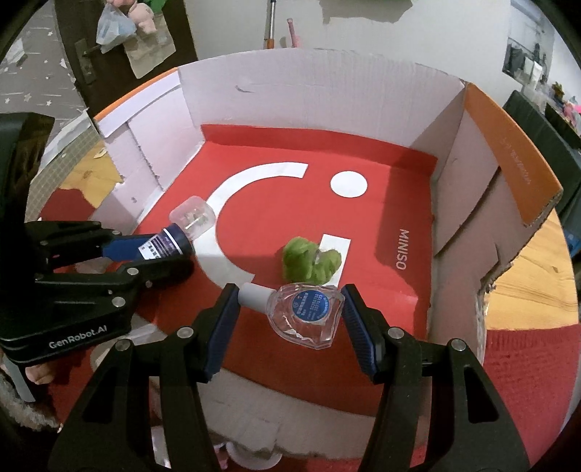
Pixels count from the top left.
distance between the spot at x=306, y=262 and the box near x=326, y=94 = 14 cm.
distance between the spot at x=187, y=184 and the spot at x=360, y=243 = 18 cm.
distance between the spot at x=327, y=154 and the spot at x=238, y=244 = 12 cm.
distance between the spot at x=226, y=389 and the spot at x=118, y=168 = 20 cm.
farther item, the spot at x=327, y=154 vs the box near x=326, y=94 = The spot at x=327, y=154.
